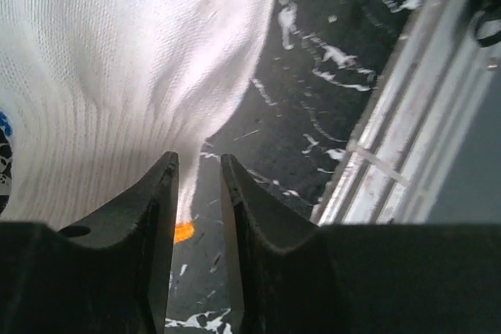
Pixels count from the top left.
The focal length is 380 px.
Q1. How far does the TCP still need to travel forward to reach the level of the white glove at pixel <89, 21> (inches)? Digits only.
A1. 1.3

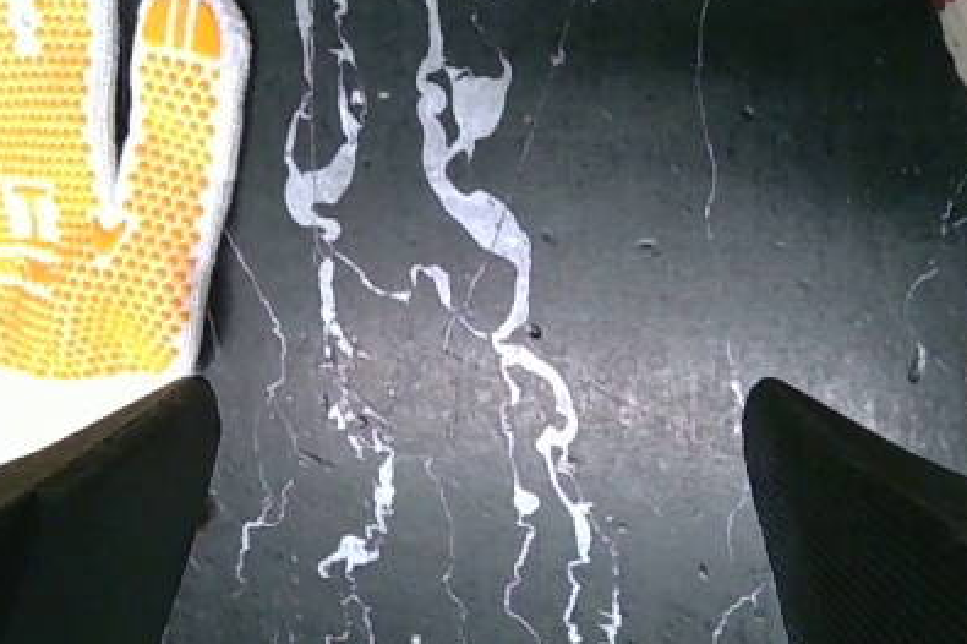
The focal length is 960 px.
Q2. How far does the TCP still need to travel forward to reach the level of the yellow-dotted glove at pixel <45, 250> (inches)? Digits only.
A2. 3.7

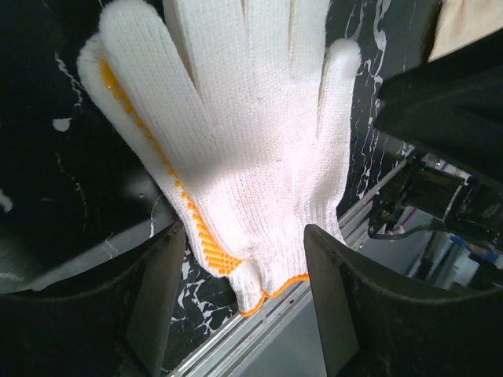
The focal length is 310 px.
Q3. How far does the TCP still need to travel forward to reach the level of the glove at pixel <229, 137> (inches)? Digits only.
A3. 1.3

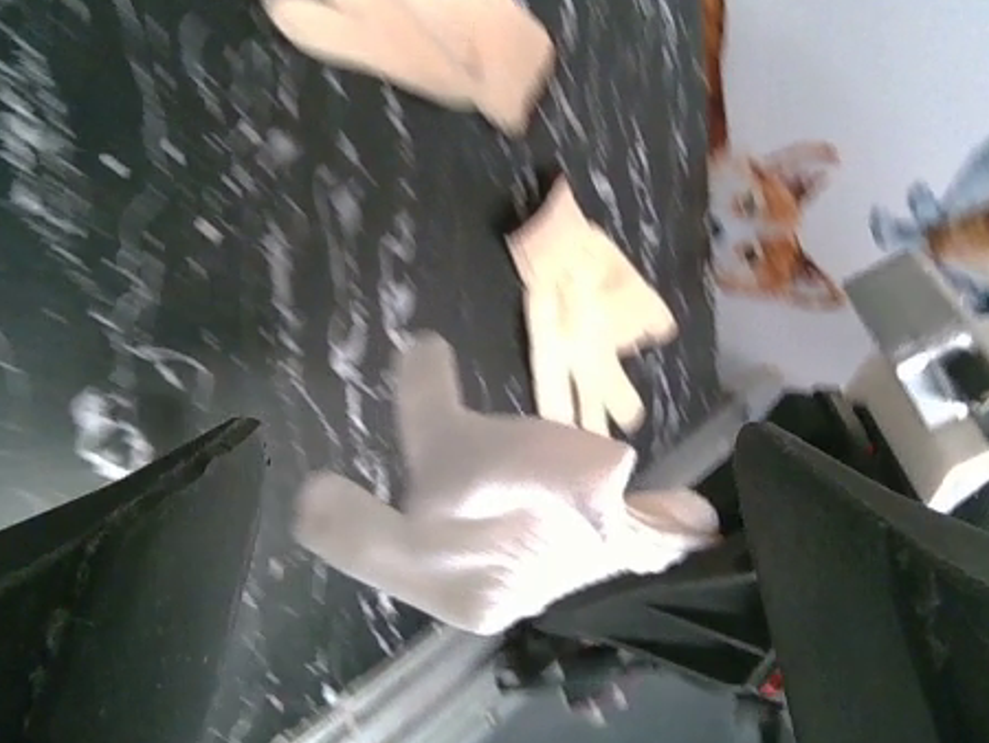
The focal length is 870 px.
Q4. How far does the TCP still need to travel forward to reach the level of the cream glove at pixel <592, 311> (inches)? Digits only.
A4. 12.2

